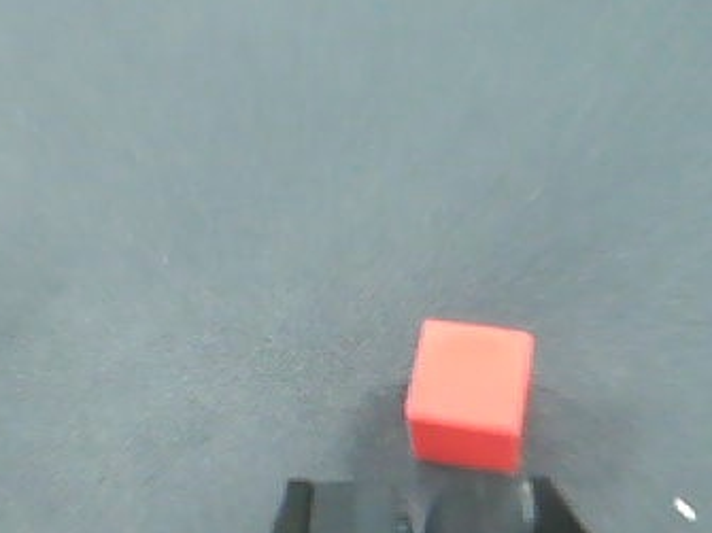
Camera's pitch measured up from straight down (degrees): 35 deg
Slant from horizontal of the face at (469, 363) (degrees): 5 deg
